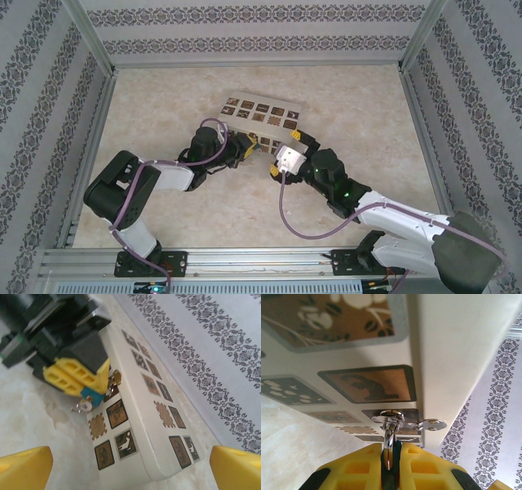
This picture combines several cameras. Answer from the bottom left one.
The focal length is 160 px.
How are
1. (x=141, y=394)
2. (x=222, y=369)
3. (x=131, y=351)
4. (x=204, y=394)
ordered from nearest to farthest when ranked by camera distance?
(x=141, y=394) → (x=131, y=351) → (x=222, y=369) → (x=204, y=394)

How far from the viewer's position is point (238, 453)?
79 mm

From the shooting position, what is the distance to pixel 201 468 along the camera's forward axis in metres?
0.382

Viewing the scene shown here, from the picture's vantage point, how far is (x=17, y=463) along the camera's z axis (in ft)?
0.230

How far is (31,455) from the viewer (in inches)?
3.06

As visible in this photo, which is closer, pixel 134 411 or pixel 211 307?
pixel 134 411

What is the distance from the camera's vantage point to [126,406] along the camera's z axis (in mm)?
187

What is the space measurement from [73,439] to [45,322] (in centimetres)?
17.2

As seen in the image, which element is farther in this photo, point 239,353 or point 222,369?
point 222,369

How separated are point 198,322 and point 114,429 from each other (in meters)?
0.501

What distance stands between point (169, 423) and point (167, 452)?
58 millimetres

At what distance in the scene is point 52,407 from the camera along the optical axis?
25.2 cm

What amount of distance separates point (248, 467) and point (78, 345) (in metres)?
0.147

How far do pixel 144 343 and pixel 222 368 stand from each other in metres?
0.276

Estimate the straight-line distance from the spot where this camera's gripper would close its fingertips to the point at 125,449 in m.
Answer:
0.090

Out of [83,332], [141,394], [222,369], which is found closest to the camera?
[83,332]

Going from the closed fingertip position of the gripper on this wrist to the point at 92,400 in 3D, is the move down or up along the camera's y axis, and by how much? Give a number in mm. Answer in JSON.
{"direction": "up", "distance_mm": 27}

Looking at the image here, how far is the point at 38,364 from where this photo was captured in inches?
6.00

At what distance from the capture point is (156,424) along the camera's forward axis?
0.195m

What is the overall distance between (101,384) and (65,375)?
3.7cm

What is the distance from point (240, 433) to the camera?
0.506 m

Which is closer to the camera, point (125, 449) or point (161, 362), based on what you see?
point (125, 449)

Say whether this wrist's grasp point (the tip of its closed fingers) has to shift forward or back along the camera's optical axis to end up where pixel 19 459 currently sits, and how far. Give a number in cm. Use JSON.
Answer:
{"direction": "back", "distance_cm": 1.9}

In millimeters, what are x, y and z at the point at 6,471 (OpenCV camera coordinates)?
(-50, 31, 64)

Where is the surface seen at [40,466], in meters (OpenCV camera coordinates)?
(-0.047, 0.038, 0.082)

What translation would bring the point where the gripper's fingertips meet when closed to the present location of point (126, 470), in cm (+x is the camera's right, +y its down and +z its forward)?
(-0.5, 4.8, 8.0)

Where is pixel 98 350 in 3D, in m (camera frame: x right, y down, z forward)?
(-0.034, -0.046, 0.172)
